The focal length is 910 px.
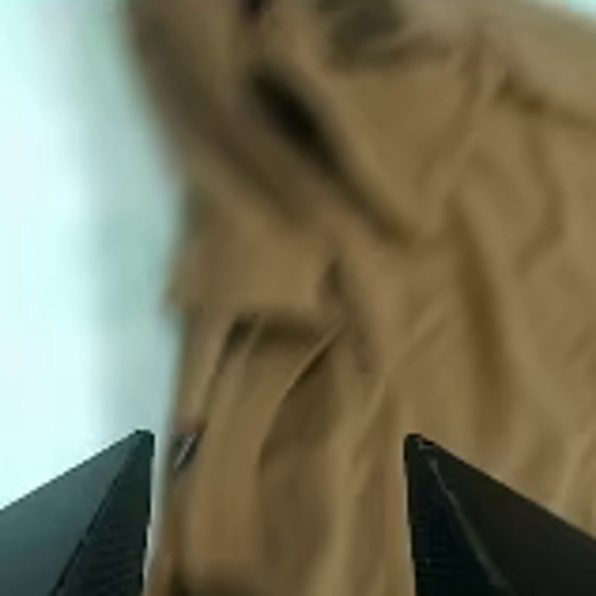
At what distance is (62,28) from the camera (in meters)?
0.296

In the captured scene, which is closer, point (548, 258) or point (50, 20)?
point (50, 20)

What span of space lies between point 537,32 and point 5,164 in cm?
25.1

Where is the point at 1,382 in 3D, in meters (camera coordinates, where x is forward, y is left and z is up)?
(0.294, 0.096, -0.028)

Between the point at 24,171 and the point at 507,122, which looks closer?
the point at 24,171

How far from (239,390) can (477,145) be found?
160 millimetres

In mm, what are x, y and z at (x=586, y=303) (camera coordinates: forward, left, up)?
(441, -140, -3)

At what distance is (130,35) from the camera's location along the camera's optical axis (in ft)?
1.018

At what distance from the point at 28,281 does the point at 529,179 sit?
23.9 centimetres

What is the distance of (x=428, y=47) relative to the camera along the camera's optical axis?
38.3cm

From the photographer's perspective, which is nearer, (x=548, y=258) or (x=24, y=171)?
(x=24, y=171)

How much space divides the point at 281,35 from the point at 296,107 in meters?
0.027

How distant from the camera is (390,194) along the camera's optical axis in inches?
14.71

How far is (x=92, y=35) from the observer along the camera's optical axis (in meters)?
0.302

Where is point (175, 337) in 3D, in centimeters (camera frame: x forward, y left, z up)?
(32.9, 4.4, -1.4)

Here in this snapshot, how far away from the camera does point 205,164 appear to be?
0.327m

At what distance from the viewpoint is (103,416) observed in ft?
1.043

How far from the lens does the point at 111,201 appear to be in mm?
310

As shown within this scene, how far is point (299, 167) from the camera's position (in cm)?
35.2

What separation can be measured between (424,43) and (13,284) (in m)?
0.198

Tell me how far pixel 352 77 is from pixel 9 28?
0.446ft
